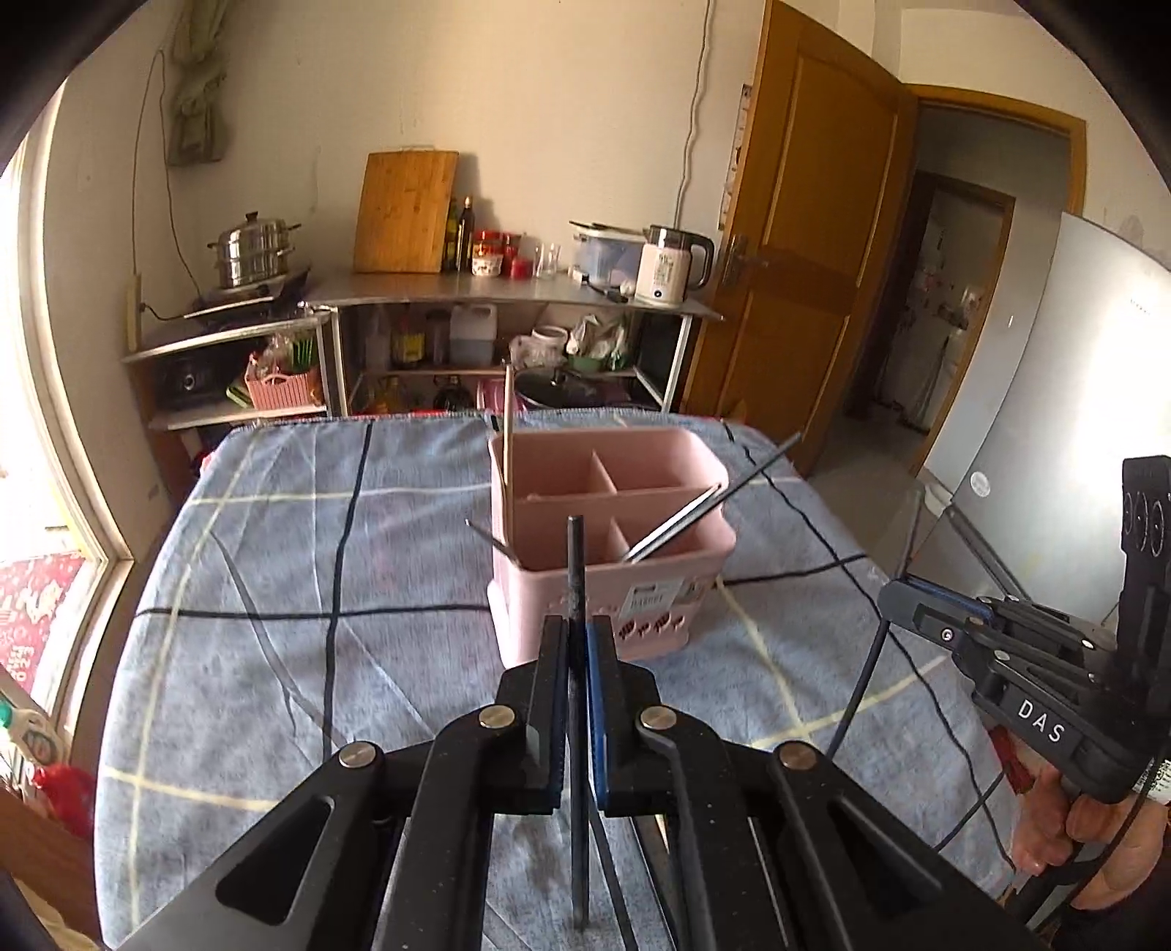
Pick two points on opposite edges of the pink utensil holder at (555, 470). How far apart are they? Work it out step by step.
Real size ≈ 13.3 cm
Edge pixels: (608, 429), (613, 626)
Apparent size = √((613 - 608)² + (626 - 429)²) = 197 px
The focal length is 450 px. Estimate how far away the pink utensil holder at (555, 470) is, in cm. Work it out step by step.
Depth = focal length × real size / apparent size = 450 × 13.3 / 197 = 30.4 cm
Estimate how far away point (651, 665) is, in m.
0.321
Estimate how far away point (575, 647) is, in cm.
11.7
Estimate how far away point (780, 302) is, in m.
1.347
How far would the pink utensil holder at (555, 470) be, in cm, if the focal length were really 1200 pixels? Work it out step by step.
Depth = focal length × real size / apparent size = 1200 × 13.3 / 197 = 81.0 cm
